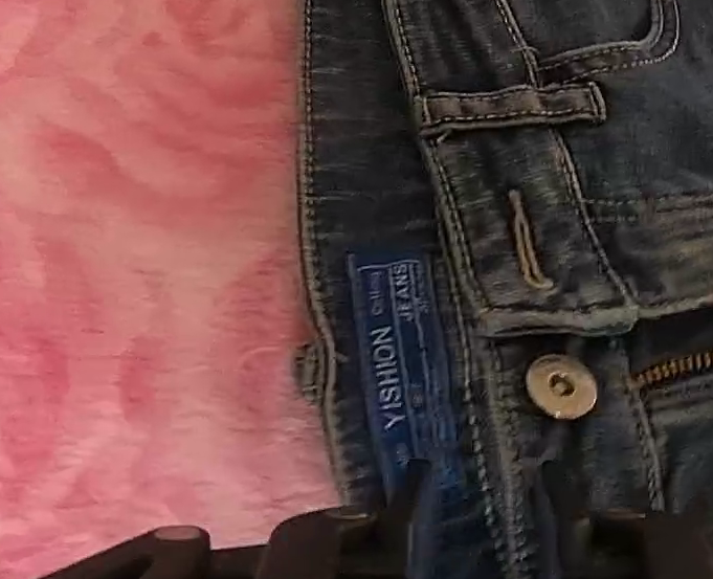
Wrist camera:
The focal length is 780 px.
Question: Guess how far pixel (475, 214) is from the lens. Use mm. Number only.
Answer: 188

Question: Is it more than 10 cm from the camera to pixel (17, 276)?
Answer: yes

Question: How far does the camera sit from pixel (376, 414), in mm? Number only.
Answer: 172

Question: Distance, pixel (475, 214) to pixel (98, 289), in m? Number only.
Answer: 0.094

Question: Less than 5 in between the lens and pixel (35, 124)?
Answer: no

